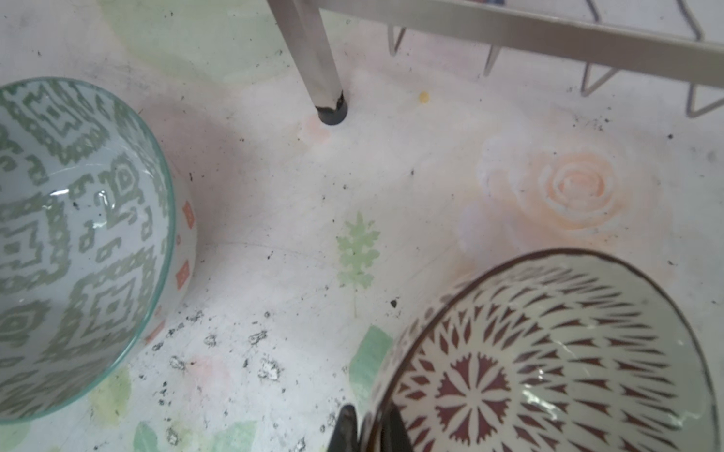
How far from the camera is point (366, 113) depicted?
0.575 feet

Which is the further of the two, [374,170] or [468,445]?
[374,170]

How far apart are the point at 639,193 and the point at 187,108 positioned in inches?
9.39

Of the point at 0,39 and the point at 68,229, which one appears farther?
the point at 0,39

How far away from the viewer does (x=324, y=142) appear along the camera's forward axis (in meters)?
0.175

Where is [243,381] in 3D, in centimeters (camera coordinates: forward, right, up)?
(15.8, -5.8, -7.1)

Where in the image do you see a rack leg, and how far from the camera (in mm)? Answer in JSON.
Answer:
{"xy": [313, 56], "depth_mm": 131}

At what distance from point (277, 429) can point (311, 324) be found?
0.157ft

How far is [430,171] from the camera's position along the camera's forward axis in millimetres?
166

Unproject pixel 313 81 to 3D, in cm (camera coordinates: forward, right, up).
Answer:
(14.7, -2.2, 6.0)

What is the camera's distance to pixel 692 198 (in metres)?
0.150

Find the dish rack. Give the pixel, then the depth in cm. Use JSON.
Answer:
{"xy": [567, 35], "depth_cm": 8.3}

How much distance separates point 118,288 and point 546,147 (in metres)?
0.222

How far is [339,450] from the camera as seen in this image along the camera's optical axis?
0.229ft

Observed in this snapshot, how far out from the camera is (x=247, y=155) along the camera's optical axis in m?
0.178

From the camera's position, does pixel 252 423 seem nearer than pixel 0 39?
Yes

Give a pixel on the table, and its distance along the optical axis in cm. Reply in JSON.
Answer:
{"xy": [415, 155], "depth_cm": 16.8}

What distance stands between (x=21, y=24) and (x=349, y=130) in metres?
0.219

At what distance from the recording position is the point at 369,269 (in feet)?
0.526

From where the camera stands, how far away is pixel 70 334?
151 mm
